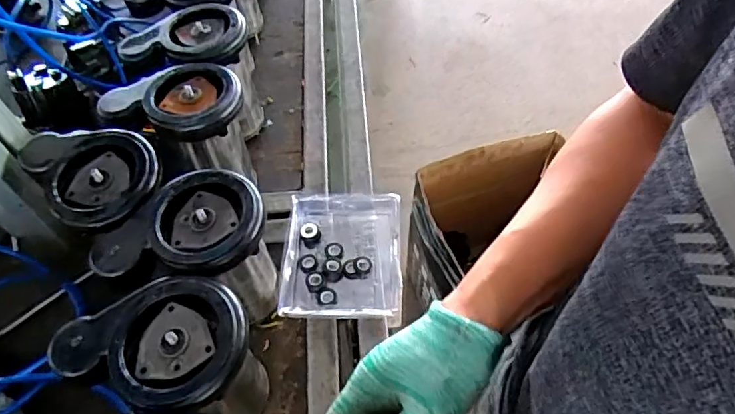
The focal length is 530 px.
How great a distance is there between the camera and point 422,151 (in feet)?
5.820

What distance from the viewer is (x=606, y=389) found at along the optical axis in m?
0.268

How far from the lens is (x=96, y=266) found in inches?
19.79

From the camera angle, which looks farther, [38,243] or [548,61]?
[548,61]

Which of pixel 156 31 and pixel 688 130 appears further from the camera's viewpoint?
pixel 156 31

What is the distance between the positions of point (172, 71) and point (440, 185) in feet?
2.457

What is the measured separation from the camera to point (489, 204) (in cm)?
134.9

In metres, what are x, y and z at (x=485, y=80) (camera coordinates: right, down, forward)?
(0.449, -0.483, 1.996)

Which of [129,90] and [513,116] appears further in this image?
[513,116]

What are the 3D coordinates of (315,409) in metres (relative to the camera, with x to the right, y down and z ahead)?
(-0.058, 0.224, 0.589)

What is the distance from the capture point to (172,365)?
450mm

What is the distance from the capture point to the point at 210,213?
1.723ft

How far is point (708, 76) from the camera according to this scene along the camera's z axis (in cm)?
26.8

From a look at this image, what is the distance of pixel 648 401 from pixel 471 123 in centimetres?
166.8

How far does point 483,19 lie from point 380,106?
683mm

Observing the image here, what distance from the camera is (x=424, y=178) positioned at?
1.218 meters

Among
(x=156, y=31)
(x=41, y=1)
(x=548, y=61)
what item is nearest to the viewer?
(x=156, y=31)

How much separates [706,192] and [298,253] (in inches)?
20.87

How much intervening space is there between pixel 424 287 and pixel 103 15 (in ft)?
2.922

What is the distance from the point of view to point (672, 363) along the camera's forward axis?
0.235 meters

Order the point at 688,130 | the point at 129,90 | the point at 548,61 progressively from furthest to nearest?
the point at 548,61 → the point at 129,90 → the point at 688,130

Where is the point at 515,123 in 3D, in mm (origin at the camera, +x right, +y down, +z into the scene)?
(517, -294, 1838)

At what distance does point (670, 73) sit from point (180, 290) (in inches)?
16.78
